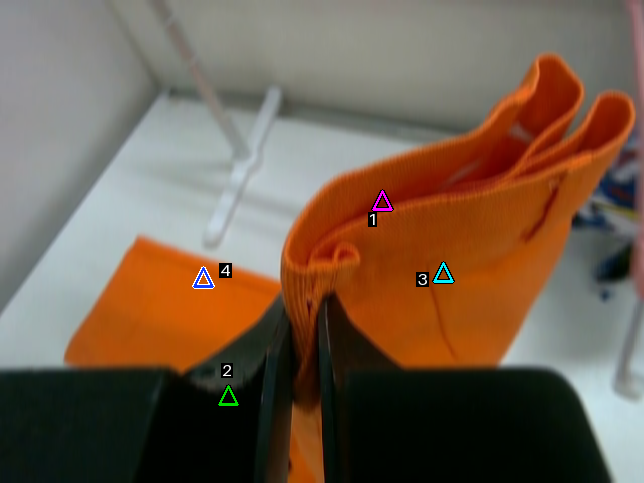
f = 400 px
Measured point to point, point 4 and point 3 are 59.1 centimetres apart.
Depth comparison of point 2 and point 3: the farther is point 3.
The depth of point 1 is 14.9 centimetres.
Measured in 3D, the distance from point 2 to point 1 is 11.7 centimetres.
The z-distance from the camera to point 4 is 69.9 centimetres.
